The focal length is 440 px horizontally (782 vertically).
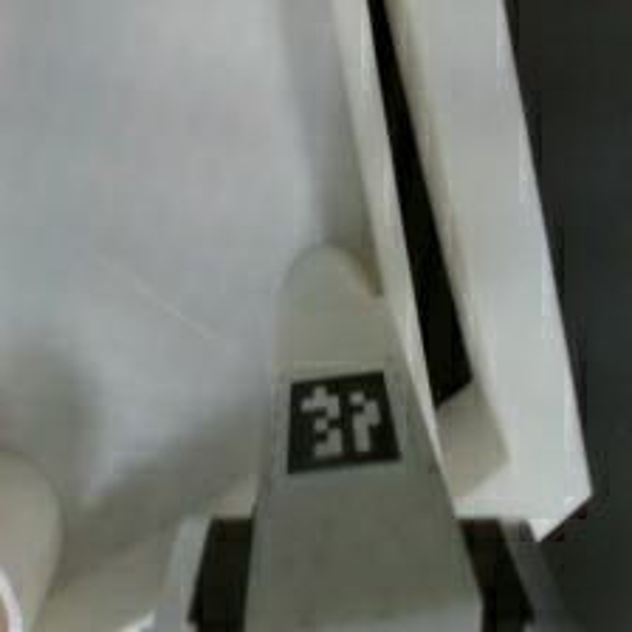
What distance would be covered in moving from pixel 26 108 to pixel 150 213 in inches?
1.50

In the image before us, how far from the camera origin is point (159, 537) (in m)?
0.158

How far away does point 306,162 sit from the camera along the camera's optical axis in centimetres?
13.7

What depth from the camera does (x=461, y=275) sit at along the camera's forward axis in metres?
0.120

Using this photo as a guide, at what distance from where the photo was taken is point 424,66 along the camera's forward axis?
0.107 meters

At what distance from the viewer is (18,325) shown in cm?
14.4

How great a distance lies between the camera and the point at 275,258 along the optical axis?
0.142m

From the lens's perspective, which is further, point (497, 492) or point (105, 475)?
point (105, 475)

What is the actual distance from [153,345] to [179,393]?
0.012 m

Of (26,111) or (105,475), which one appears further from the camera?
(105,475)

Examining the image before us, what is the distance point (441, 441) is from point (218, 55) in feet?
0.323

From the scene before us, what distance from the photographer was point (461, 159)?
11.2cm

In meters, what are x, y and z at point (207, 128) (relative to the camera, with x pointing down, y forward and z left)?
(-0.031, 0.134, 0.034)

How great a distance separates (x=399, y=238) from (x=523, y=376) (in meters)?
0.041

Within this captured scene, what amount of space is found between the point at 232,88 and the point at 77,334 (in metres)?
0.068

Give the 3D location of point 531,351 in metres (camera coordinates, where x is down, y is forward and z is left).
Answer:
(0.006, 0.124, -0.058)

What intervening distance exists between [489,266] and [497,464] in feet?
0.119

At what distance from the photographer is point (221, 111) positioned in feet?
0.436

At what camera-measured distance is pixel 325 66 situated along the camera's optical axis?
5.18 inches

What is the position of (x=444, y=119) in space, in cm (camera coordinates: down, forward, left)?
(-2.6, 11.0, -3.0)
